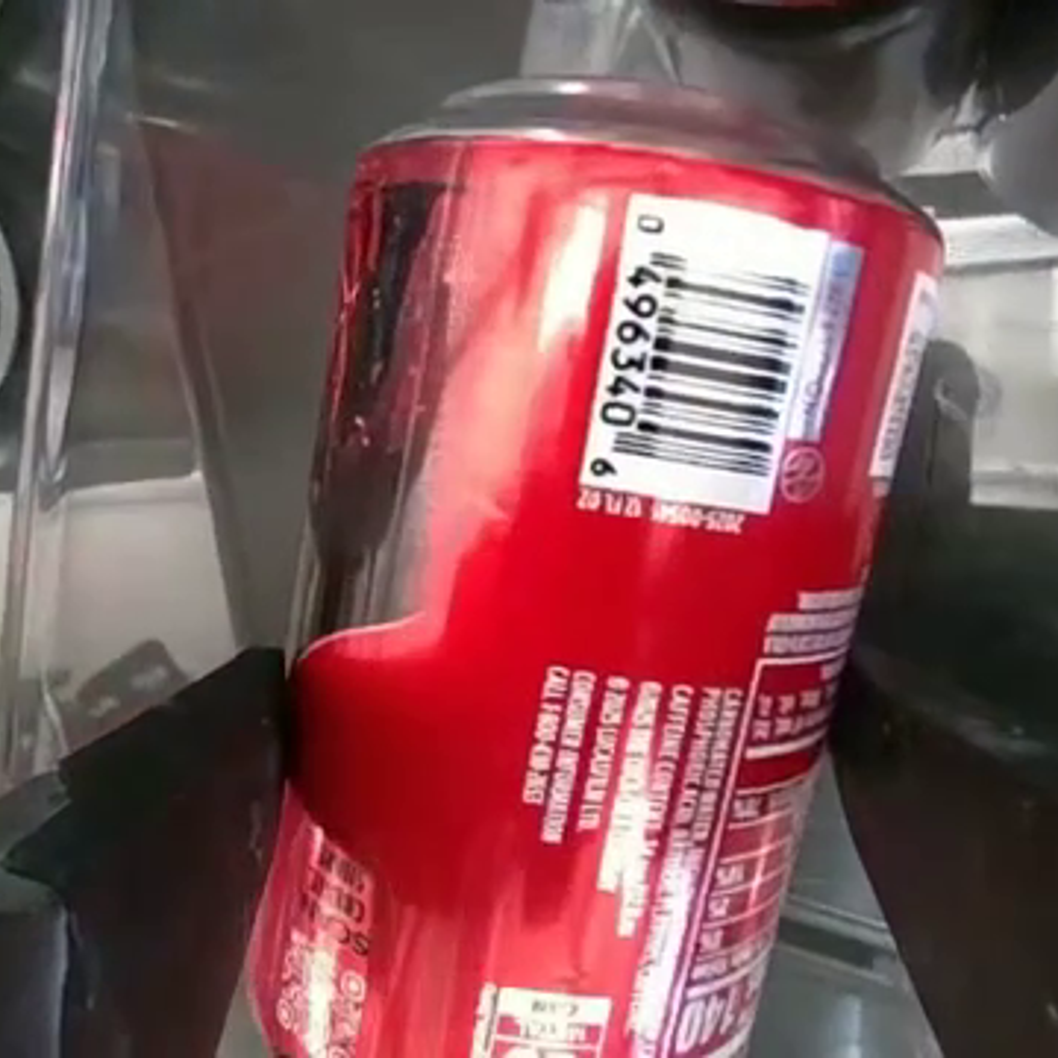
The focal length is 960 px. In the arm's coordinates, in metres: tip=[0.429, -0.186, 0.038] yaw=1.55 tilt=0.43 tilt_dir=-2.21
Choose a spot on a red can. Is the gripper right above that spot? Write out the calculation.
Red can: at (598, 589)
Where the gripper would land: (557, 701)
Offset right in the picture ≈ 0.010 m
Offset up in the picture ≈ 0.017 m
Picture right, in the arm's axes = (cos(yaw), sin(yaw)) = (cos(1.55), sin(1.55)) = (0.021, 1.000)
Picture up, in the arm's axes = (-sin(yaw), cos(yaw)) = (-1.000, 0.021)
Move = offset right × picture right + offset up × picture up = 0.010 × (0.021, 1.000) + 0.017 × (-1.000, 0.021) = (-0.017, 0.010) m
New position = tip + move = (0.429, -0.186) + (-0.017, 0.010) = (0.412, -0.176) m
Length of the move = √((-0.017)² + 0.010²) = 0.01972 m
Lined up (within 0.02 m)? 0.01972 < 0.02, so yes
